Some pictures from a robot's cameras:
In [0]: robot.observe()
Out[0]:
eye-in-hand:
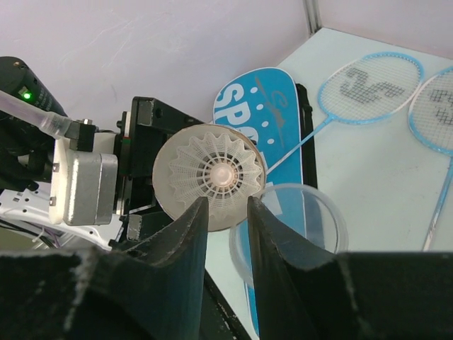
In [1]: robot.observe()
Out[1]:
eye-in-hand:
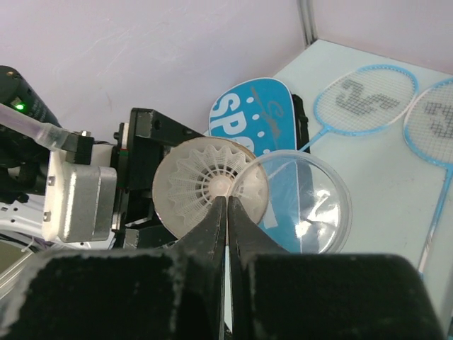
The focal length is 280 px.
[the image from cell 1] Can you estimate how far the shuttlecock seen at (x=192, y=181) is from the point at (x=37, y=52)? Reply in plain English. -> That's roughly 58.2 centimetres.
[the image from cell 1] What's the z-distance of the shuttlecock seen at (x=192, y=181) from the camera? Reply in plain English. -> Roughly 16.2 centimetres from the viewpoint.
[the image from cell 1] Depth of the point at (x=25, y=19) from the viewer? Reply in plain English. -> Its depth is about 50.9 centimetres.
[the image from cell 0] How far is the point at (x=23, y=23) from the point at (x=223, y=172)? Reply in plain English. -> Close to 59.4 centimetres.
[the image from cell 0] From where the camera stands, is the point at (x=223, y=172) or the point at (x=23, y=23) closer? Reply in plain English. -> Looks like the point at (x=223, y=172).
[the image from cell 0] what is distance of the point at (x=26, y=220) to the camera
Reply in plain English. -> It's roughly 45.6 centimetres from the lens.
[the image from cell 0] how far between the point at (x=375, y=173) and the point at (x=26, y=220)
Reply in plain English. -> About 63.0 centimetres, straight-line.
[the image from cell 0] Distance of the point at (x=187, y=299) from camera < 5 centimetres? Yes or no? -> no
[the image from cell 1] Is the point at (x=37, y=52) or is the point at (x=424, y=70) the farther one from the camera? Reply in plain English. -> The point at (x=424, y=70), by depth.
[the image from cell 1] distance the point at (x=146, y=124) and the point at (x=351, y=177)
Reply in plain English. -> They're about 46.9 centimetres apart.
